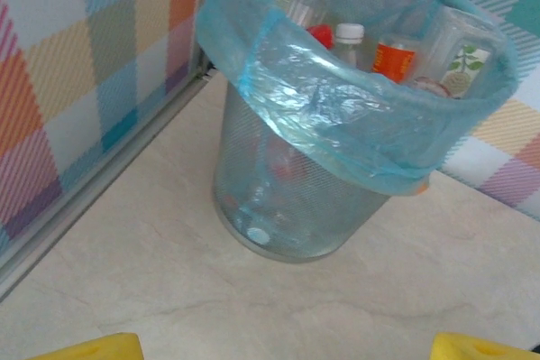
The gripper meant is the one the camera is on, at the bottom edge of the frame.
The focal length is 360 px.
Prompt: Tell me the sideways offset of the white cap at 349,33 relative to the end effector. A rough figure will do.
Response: 8 centimeters right

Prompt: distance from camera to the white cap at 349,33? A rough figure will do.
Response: ~41 centimeters

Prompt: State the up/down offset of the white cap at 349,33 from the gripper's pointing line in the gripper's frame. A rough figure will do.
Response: 9 centimeters up

